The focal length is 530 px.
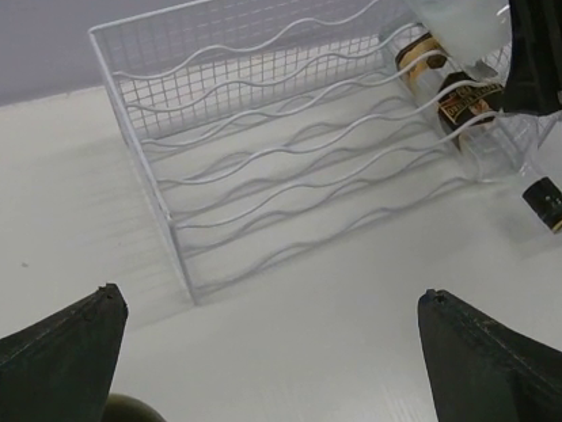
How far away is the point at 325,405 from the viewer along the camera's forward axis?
1.406ft

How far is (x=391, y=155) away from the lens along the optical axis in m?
0.567

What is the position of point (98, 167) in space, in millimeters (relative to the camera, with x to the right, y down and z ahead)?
(-187, -44, 553)

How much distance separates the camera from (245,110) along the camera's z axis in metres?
0.596

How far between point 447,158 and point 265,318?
264 millimetres

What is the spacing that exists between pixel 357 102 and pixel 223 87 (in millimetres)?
152

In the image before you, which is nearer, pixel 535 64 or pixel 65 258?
pixel 535 64

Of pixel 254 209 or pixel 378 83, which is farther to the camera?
pixel 378 83

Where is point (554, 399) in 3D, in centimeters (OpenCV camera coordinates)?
(3.9, 2.7, 7.3)

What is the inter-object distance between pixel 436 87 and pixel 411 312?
22.9cm

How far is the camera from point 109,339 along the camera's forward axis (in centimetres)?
13.8

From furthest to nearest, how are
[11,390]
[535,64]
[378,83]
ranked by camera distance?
[378,83]
[535,64]
[11,390]

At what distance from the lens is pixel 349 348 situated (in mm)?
455

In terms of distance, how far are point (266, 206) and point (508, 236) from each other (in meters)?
0.242

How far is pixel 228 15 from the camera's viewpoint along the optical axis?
502 millimetres

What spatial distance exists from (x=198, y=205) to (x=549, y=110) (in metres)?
0.320

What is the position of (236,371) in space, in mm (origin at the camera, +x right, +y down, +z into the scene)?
(-37, 135, 443)

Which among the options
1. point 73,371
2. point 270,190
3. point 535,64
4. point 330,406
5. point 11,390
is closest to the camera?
point 11,390

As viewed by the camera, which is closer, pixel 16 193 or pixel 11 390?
pixel 11 390

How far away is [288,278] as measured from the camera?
1.606ft

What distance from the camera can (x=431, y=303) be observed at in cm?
13.8

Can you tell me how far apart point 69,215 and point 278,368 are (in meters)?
0.253

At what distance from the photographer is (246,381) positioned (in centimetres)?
43.8
